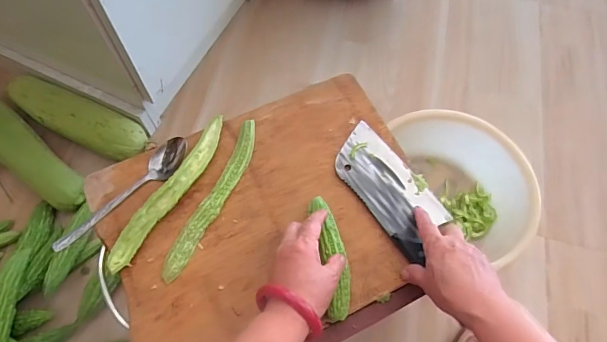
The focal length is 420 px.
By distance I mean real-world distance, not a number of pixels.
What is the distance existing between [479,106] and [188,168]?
63.2cm

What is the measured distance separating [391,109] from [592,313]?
50.7 centimetres

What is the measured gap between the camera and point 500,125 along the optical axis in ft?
2.805

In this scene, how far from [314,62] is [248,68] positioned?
141mm

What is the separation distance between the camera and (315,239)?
0.436m

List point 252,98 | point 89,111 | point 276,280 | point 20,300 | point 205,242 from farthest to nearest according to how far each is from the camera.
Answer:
1. point 252,98
2. point 89,111
3. point 20,300
4. point 205,242
5. point 276,280

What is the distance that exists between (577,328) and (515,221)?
20.4 cm

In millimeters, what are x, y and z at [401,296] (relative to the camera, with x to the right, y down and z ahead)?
(116, 147, 492)

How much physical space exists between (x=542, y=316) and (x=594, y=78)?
0.546 metres

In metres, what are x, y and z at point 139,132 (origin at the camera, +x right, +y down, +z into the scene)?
(-0.298, -0.070, 0.760)

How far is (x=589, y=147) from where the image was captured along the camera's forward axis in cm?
83.5

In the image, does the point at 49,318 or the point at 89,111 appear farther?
the point at 89,111

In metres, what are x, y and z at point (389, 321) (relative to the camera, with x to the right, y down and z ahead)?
(0.142, 0.250, 0.693)

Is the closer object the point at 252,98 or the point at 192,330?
the point at 192,330

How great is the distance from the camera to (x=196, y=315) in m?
0.474

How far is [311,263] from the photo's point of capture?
41.7 cm

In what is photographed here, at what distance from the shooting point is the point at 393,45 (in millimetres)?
932

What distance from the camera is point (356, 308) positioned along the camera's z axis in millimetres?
482

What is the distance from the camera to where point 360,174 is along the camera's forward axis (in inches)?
21.19

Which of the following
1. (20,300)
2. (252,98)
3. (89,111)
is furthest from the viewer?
(252,98)

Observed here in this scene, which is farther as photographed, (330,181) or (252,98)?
(252,98)

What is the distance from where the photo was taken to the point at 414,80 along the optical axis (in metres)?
0.890

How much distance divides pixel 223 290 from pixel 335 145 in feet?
0.761
